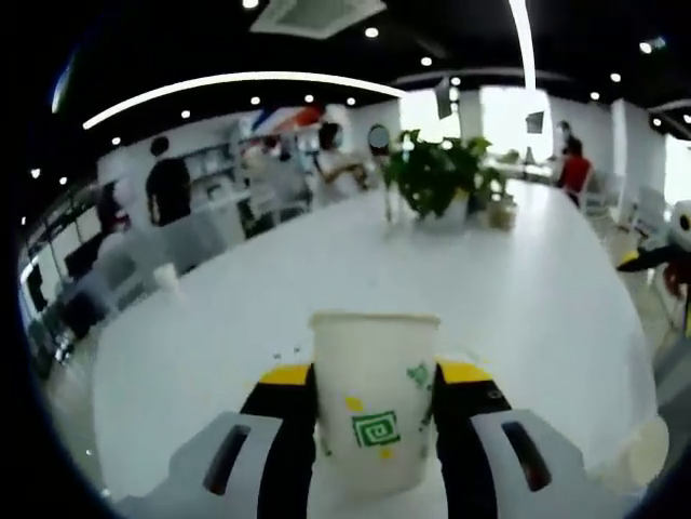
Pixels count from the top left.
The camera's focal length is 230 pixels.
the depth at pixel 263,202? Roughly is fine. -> Around 230 cm.
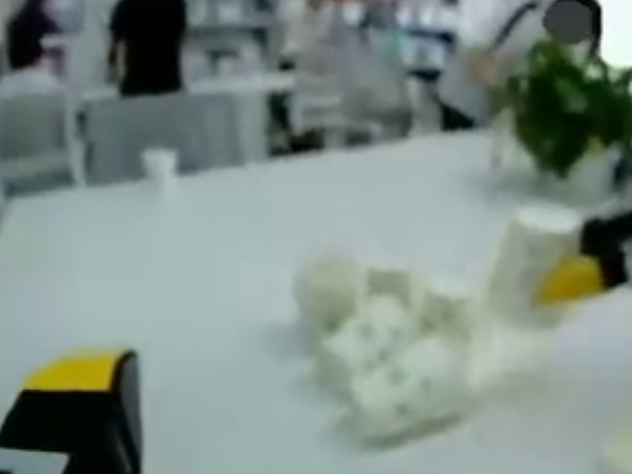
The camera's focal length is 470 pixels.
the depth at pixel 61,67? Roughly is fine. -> Around 255 cm.
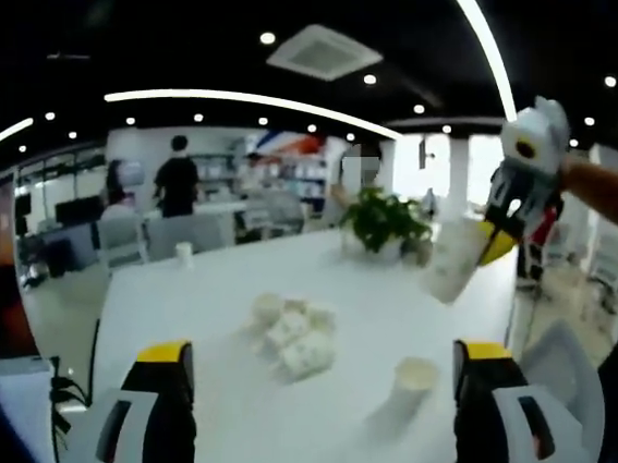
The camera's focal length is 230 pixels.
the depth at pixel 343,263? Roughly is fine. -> Around 96 cm.
